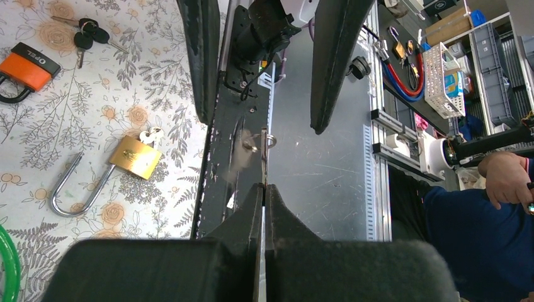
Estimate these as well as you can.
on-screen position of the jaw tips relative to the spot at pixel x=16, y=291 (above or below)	above
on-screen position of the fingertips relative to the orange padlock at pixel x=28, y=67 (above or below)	below
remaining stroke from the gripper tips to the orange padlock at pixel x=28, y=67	206 millimeters
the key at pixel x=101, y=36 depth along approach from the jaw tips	307 millimeters
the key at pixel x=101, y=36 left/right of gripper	left
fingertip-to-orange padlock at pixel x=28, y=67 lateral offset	left by 287 millimeters
